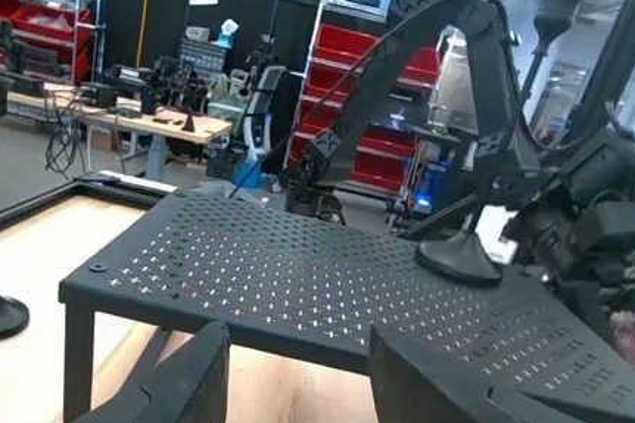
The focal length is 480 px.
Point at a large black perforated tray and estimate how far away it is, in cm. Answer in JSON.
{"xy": [292, 276], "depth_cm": 30.2}
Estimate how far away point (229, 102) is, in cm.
349.9
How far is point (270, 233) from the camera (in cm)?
36.7
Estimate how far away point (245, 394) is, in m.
0.40
